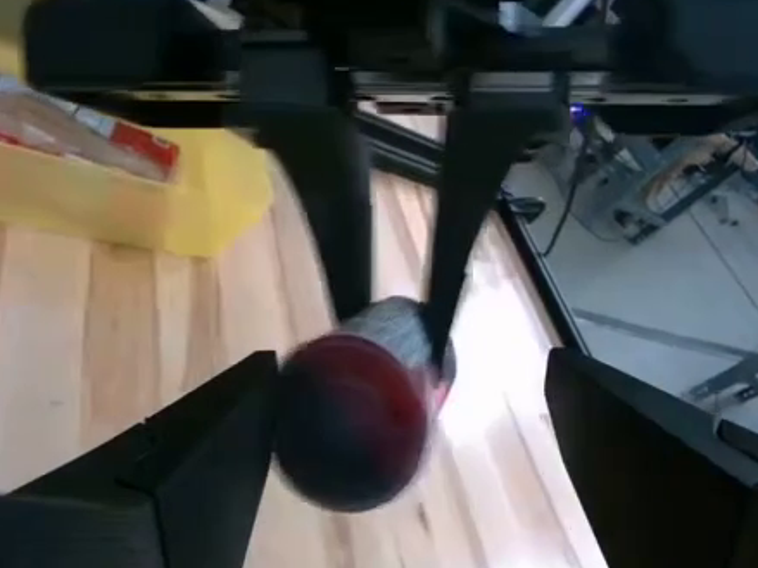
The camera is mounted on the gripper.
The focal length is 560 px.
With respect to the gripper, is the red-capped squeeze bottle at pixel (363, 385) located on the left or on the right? left
